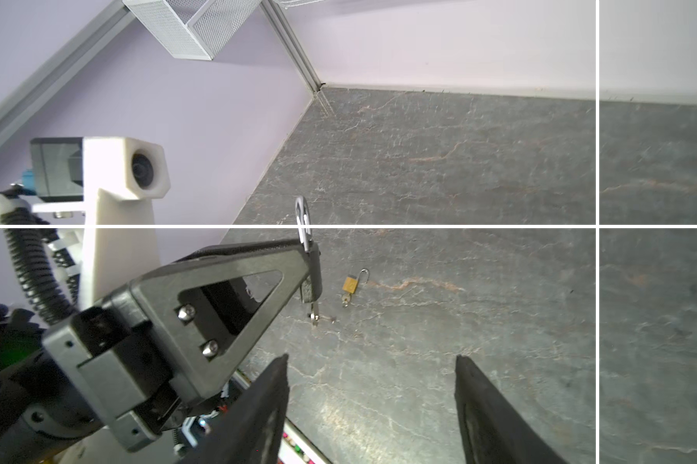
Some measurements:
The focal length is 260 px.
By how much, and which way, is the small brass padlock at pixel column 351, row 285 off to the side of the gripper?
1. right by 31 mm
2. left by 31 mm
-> 2.
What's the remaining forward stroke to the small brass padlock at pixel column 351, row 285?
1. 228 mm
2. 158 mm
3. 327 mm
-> 3.
